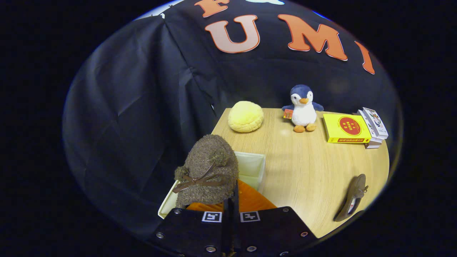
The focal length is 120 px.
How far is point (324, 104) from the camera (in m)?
0.540
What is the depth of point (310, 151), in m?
0.400
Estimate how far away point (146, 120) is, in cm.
52.0
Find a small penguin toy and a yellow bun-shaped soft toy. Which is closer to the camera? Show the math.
Small penguin toy: at (305, 107), depth ≈ 42.4 cm
Yellow bun-shaped soft toy: at (246, 112), depth ≈ 48.9 cm
Compare the depths: 42.4 < 48.9
Answer: small penguin toy
